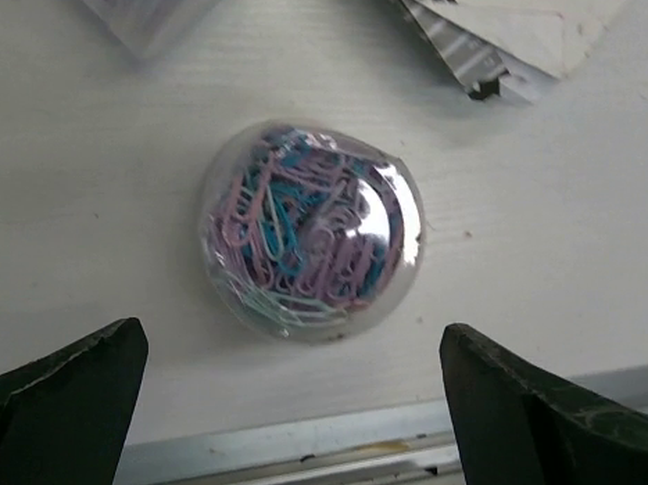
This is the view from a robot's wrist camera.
d_depth(the point at <207, 312>, the point at <68, 383>) (inches) ... 3.4
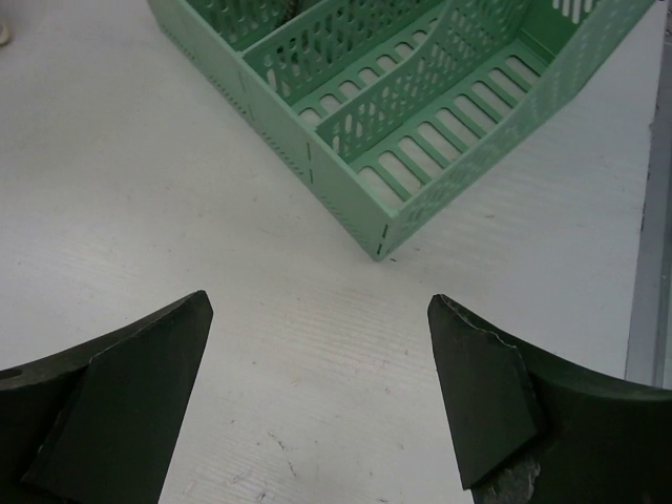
d_depth(the point at <290, 196>, the point at <129, 402>) (inches) ... 10.1
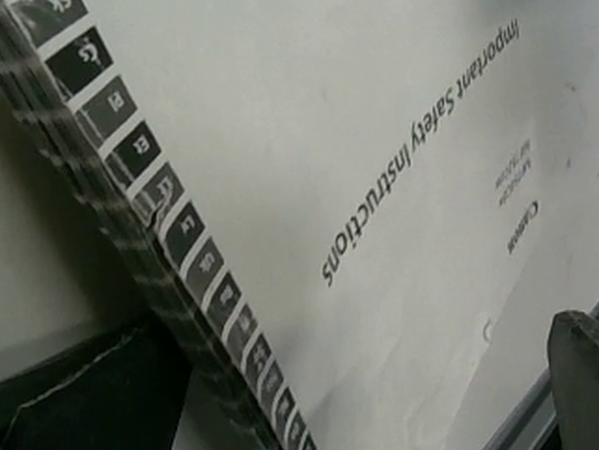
d_depth(the point at <588, 30>, the point at <413, 139>) (inches) ... 4.1
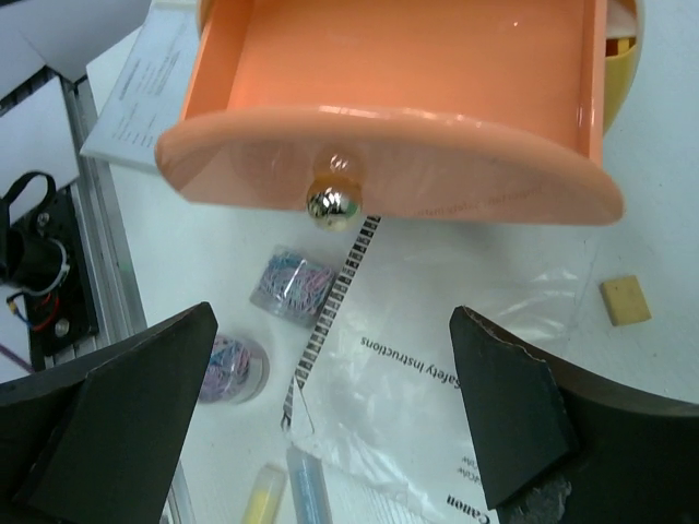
d_depth(the point at <308, 176>, the point at <394, 135>) (inches) ... 1.6
